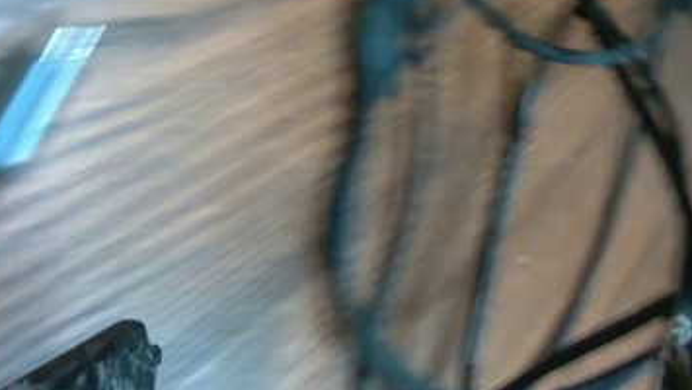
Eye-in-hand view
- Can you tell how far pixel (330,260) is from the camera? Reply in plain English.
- Measured from the camera, pixel (330,260) is 16.8 centimetres away.
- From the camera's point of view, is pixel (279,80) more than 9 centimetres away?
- yes
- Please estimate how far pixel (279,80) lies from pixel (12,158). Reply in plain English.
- The actual distance between pixel (279,80) and pixel (12,158) is close to 5.6 centimetres.
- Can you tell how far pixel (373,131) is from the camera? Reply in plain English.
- Pixel (373,131) lies at roughly 16.8 centimetres from the camera.
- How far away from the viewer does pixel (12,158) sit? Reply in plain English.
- From the look of it, pixel (12,158) is 11.9 centimetres from the camera.
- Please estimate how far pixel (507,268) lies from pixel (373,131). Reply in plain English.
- The real-world distance between pixel (507,268) and pixel (373,131) is approximately 7.9 centimetres.
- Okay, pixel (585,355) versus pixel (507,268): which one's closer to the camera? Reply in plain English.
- Between pixel (507,268) and pixel (585,355), the nearer to the camera turns out to be pixel (507,268).
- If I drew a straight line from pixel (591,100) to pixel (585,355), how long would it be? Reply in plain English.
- Pixel (591,100) and pixel (585,355) sit about 10.6 centimetres from each other.
